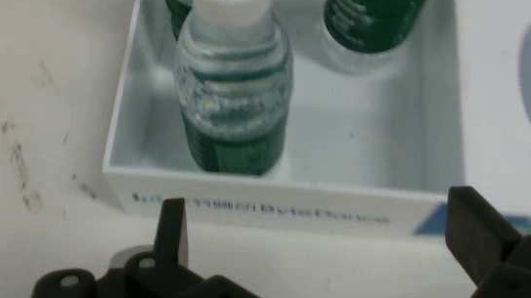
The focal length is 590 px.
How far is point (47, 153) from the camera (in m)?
0.402
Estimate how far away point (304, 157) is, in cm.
39.0
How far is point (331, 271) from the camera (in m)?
0.361
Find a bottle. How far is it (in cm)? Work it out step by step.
Location: (234, 52)
Edges: (175, 57), (291, 57)
Apparent size = 291 − 175 = 116 px
Physical size ≈ 5.4 cm
Distance from the camera = focal length × physical size ÷ apparent size = 590 × 5.4 ÷ 116 = 27.5 cm
